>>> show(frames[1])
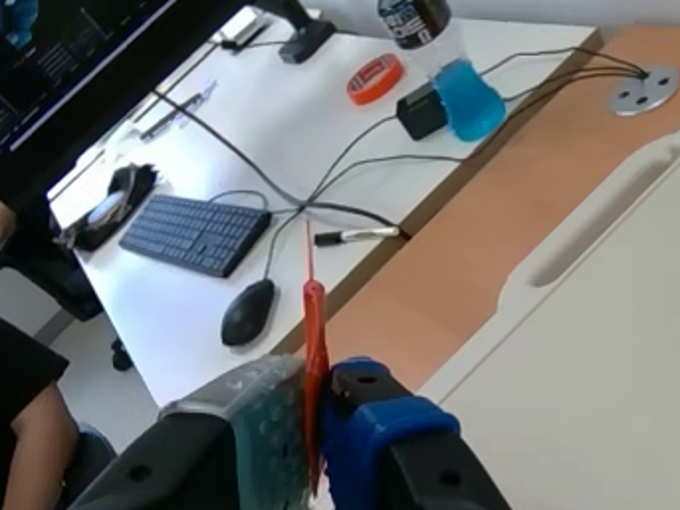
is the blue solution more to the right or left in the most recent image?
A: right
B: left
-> A
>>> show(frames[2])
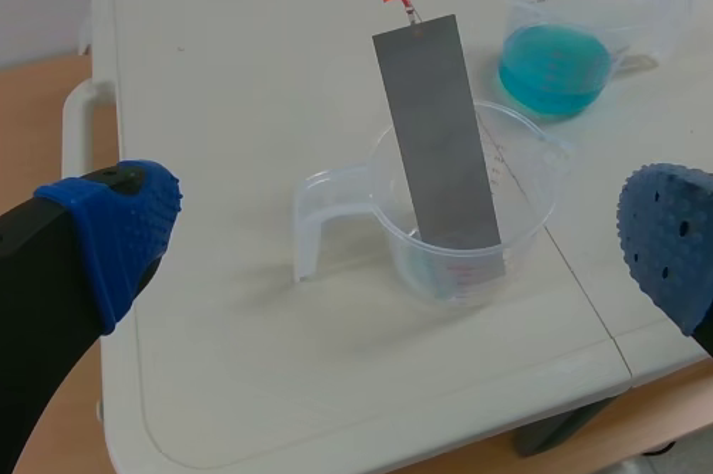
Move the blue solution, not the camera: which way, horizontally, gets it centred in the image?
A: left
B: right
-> A
